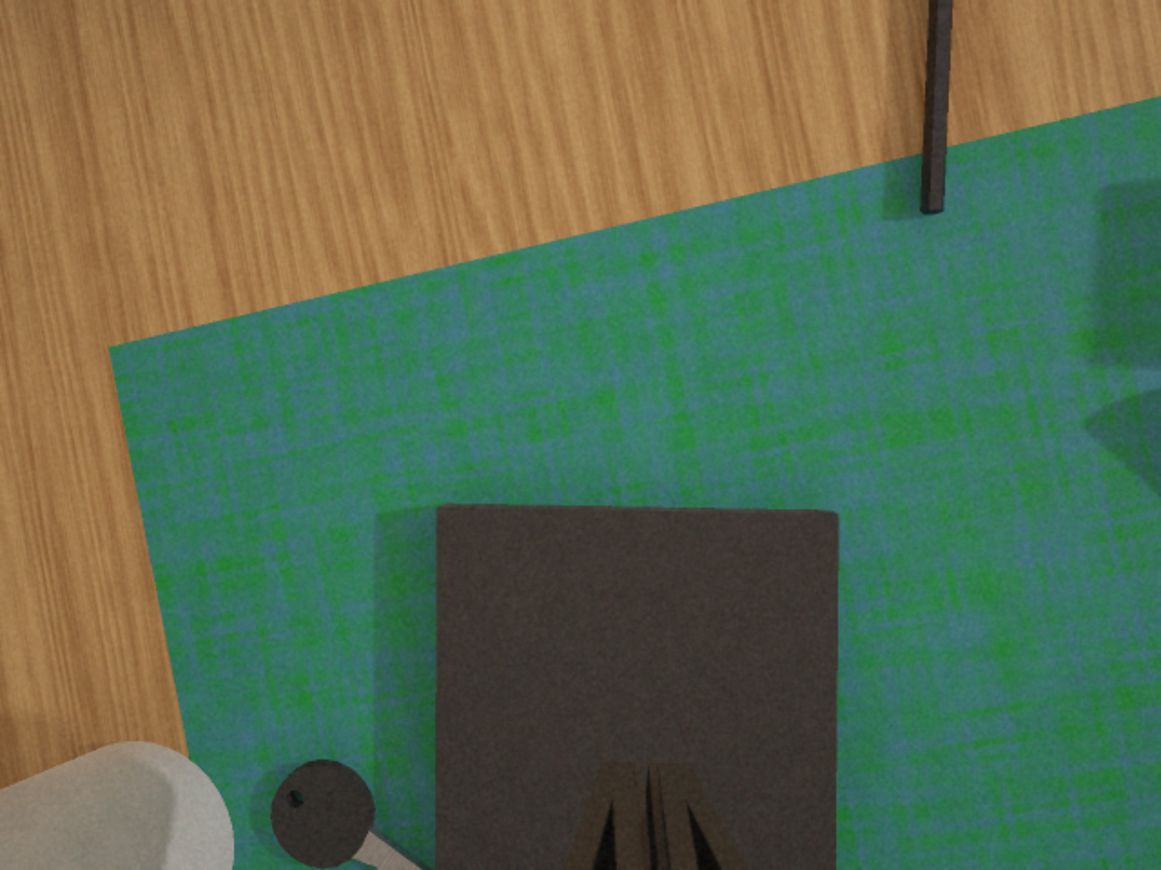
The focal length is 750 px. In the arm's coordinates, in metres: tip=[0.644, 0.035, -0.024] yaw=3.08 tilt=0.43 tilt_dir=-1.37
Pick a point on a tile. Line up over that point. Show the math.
Tile: at (634, 673)
Going straight down, the gripper lands at: (650, 673)
Gap right in the picture ≈ -0.004 m
Gap up in the picture ≈ 0.000 m
Picture right, in the arm's axes = (cos(yaw), sin(yaw)) = (cos(3.08), sin(3.08)) = (-0.998, 0.062)
Picture up, in the arm's axes = (-sin(yaw), cos(yaw)) = (-0.062, -0.998)
Move = gap right × picture right + gap up × picture up = -0.004 × (-0.998, 0.062) + 0.000 × (-0.062, -0.998) = (0.004, 0.000) m
New position = tip + move = (0.644, 0.035) + (0.004, 0.000) = (0.648, 0.035) m
Distance to move = √(0.004² + 0.000²) = 0.004 m
Lined up already (within 0.02 m)? 0.004 < 0.02, so yes
